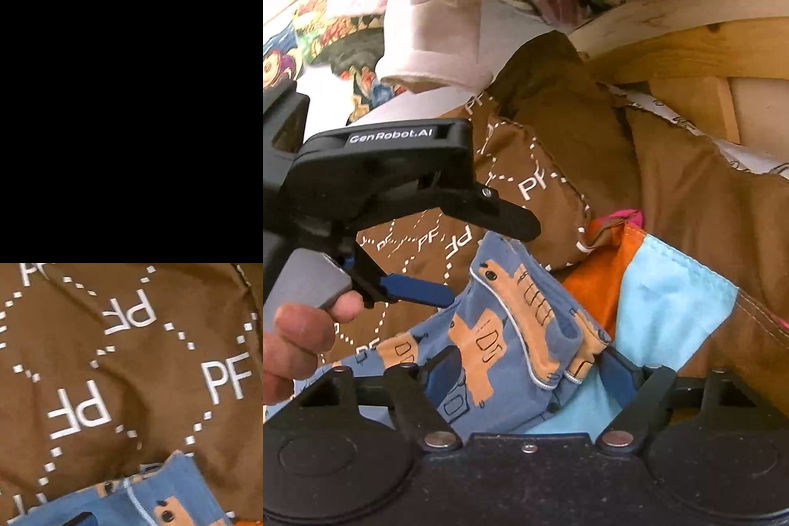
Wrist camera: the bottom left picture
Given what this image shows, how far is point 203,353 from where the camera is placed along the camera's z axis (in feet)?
0.62

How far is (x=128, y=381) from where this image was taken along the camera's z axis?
0.18 meters

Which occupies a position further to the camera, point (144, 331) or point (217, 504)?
point (144, 331)

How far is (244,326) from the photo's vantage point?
0.630ft

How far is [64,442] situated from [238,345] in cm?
12.1

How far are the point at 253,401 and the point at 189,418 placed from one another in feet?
0.13

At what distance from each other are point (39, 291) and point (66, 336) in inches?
1.67

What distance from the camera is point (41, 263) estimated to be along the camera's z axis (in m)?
0.21

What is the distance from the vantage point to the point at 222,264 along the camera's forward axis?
19.5cm

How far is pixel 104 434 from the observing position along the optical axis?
17.8cm

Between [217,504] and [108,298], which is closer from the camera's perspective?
[217,504]

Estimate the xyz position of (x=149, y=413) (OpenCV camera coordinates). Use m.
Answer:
(0.010, 0.010, 0.181)

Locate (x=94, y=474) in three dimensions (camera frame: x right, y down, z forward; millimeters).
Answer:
(-22, 44, 174)

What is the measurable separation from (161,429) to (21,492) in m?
0.09

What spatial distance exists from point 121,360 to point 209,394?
0.06 metres

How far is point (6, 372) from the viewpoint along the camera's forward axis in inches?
7.05

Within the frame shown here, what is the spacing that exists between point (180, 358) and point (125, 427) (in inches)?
2.05

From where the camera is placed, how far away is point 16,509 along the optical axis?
16.3 cm

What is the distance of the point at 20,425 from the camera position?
0.17 meters

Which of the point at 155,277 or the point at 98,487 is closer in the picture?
the point at 98,487

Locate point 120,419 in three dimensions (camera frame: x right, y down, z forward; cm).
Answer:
(-0.6, 1.4, 18.0)
